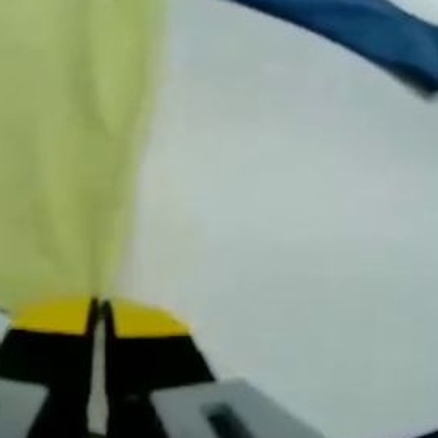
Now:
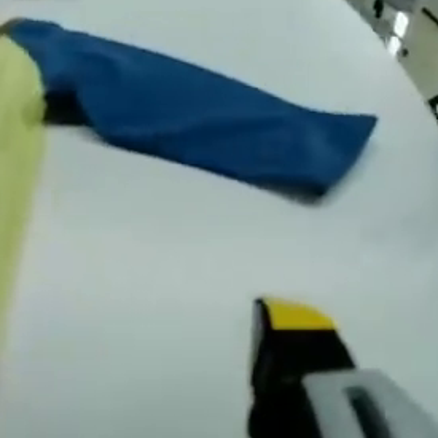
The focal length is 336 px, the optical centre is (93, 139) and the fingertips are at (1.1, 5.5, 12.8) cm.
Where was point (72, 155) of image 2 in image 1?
[196, 8]
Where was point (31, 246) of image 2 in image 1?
[167, 92]
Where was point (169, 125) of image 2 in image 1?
out of view
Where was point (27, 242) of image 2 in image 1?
[163, 89]
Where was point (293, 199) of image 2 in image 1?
[412, 89]
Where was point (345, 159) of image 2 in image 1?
out of view
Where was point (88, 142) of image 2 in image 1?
out of view
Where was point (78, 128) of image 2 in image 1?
out of view
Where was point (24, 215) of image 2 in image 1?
[153, 64]
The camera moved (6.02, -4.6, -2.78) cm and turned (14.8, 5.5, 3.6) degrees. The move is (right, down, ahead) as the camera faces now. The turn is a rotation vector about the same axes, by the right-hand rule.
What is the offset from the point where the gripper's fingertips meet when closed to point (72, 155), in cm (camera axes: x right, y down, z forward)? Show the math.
Match in image 1: (196, 8)
Lens distortion: too large to triangulate
Depth by eye ≈ 24.0 cm
Right of the camera = (x - centre x) * depth / focal length = (72 - 93) * 24.0 / 336 = -1.5 cm
Down from the camera = (y - centre y) * depth / focal length = (155 - 139) * 24.0 / 336 = 1.1 cm
From the fingertips = (right, down, depth) - fingertips = (-1.5, 1.1, 24.0) - (1.1, 5.5, 12.8) = (-2.6, -4.4, 11.2) cm
Between the fingers? no
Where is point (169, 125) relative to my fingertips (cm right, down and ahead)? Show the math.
Match in image 1: out of view, so can't triangulate
Depth by eye ≈ 25.4 cm
Right of the camera ≈ 5.9 cm
Down from the camera ≈ -1.1 cm
From the fingertips = (right, down, depth) - fingertips = (5.9, -1.1, 25.4) - (1.1, 5.5, 12.8) = (4.8, -6.6, 12.6) cm
Between the fingers? no
